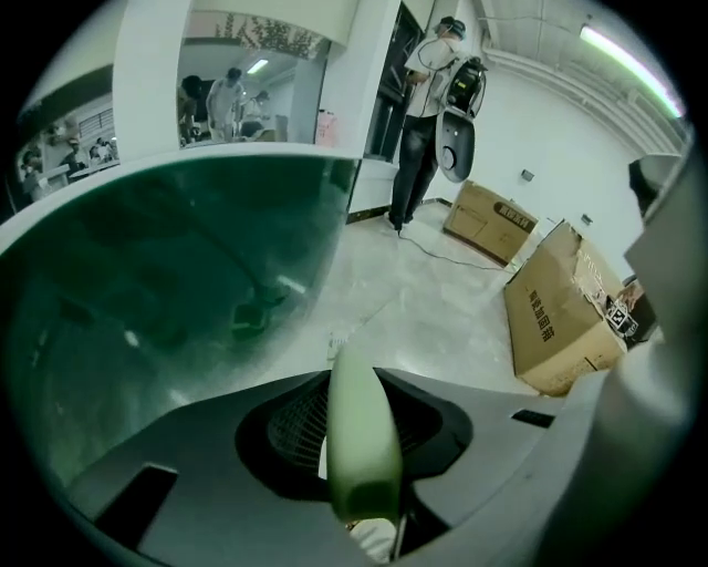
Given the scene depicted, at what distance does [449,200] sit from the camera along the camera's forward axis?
249.2 cm

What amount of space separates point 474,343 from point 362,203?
110.6 centimetres

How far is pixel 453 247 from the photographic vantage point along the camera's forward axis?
1.293 meters

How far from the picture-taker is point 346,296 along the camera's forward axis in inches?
27.92

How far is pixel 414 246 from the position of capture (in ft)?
3.733

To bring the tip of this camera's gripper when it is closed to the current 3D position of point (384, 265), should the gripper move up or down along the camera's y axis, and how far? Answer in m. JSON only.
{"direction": "up", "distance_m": 0.159}

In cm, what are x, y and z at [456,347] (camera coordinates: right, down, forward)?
(43.2, 26.7, 62.1)

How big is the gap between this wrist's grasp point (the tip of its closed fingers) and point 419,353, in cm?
56.2

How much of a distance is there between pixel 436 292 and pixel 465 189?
1.042 m

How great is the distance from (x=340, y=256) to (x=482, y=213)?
1308mm

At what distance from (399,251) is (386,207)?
0.627m

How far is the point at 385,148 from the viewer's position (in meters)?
1.362

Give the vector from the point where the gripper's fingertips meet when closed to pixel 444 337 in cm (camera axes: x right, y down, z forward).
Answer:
(37.4, 17.2, 53.6)

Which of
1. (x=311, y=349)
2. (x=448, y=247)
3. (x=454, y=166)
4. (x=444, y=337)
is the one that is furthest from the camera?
(x=448, y=247)

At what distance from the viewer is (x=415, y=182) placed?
1070mm

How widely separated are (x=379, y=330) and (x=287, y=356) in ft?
1.124

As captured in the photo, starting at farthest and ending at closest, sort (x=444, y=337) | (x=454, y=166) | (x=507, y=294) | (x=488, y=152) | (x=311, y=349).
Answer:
(x=488, y=152) > (x=507, y=294) > (x=454, y=166) > (x=444, y=337) > (x=311, y=349)

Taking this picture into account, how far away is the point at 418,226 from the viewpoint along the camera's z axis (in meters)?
1.440

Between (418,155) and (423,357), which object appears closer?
(423,357)

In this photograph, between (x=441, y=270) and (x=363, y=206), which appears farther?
(x=363, y=206)

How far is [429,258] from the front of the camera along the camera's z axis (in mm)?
1069

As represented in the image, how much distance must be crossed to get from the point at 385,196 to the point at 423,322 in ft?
3.630

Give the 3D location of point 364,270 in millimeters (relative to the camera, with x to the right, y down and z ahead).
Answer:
(51, -69, 847)

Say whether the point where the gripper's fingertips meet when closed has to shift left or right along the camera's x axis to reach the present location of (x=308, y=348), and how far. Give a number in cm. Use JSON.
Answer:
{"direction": "left", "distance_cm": 16.1}

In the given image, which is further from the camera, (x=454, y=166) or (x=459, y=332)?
(x=454, y=166)

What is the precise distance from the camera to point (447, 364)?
22.00 inches

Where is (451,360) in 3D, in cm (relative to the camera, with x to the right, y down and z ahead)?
(38.5, 30.2, 57.4)
